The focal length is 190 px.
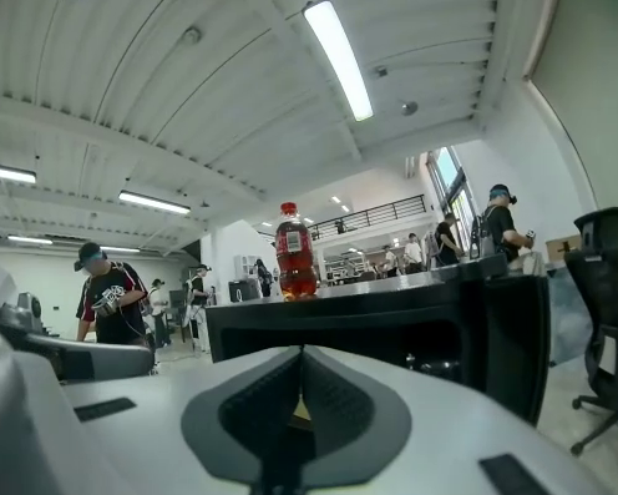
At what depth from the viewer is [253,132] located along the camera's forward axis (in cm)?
200.7

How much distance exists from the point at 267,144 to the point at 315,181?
3.492 feet

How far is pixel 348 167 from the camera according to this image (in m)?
2.798

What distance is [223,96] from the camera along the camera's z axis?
1436 mm

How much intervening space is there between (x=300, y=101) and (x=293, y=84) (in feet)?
0.766

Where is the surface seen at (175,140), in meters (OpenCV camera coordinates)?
(-1.563, -1.280, 1.756)

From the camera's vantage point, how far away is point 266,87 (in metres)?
1.461

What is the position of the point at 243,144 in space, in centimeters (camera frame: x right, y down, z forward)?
(-82.3, -132.6, 215.4)

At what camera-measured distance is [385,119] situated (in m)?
2.065

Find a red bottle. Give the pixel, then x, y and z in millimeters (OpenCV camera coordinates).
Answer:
[295, 251], at (-20, 6, 291)

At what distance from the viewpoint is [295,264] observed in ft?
0.955

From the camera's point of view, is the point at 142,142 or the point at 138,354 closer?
the point at 138,354

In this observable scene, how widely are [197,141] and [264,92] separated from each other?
3.323 feet

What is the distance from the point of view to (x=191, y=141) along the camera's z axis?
186.2 cm

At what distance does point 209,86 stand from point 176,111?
45.9cm

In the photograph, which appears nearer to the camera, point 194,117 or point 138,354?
point 138,354

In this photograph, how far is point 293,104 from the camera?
171.6 cm
